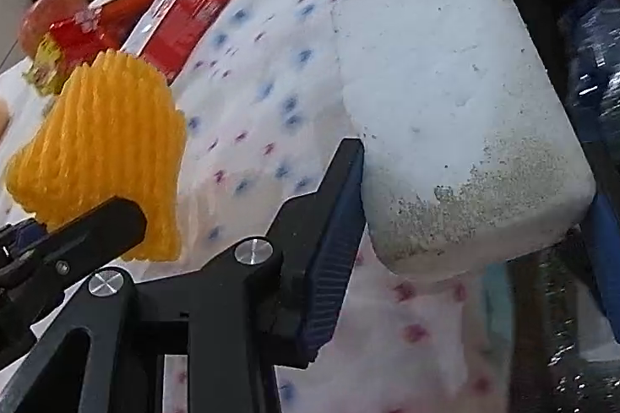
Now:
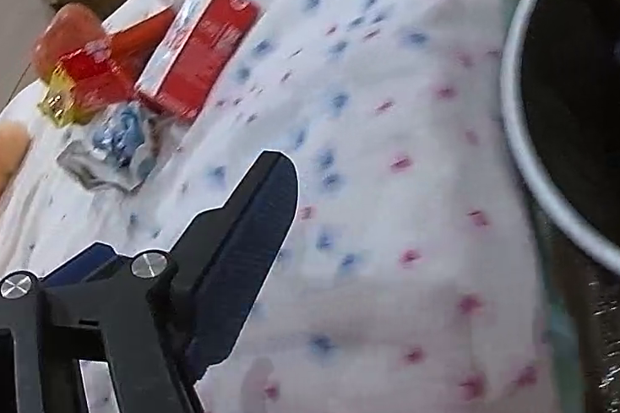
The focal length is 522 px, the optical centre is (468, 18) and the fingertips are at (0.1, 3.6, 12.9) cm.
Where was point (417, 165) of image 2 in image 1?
[369, 108]
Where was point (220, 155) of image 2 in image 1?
[196, 108]
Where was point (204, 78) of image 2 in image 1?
[184, 44]
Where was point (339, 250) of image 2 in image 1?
[296, 176]
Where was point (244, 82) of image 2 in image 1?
[221, 46]
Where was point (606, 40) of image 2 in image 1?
[550, 15]
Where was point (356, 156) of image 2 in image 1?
[316, 100]
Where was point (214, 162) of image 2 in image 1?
[189, 114]
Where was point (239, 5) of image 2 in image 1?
out of view
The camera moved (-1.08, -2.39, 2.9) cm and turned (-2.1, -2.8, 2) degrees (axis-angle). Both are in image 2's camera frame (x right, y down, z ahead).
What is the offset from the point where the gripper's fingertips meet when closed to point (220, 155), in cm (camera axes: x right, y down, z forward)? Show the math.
Match in image 1: (196, 108)
Lens distortion: large, but it mostly cancels out here
Without the rotation = (196, 108) rotated by (2.1, 2.8, -2) degrees = (232, 95)
Parallax in y = 95 - 155 = -60 px
Pixels from centre = 95 - 18 = 77 px
Depth = (focal length * move down - pixels from centre * move ahead) / parallax = (522 * (-2.39) - 77 * 2.9) / (-60) = (-1247.58 - 223.3) / (-60) = -1470.88 / (-60) = 24.5 cm
Right of the camera: about -13.0 cm
Down from the camera: about 7.2 cm
From the fingertips = (right, down, depth) - fingertips = (-13.0, 7.2, 24.5) - (0.1, 3.6, 12.9) = (-13.1, 3.6, 11.6) cm
Between the fingers? no
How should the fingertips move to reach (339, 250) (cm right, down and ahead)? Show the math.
Match in image 1: (296, 176)
Lens distortion: too large to triangulate
Depth by eye: about 16.7 cm
Right of the camera: about -4.5 cm
Down from the camera: about 8.2 cm
From the fingertips = (right, down, depth) - fingertips = (-4.5, 8.2, 16.7) - (0.1, 3.6, 12.9) = (-4.6, 4.6, 3.8) cm
Between the fingers? no
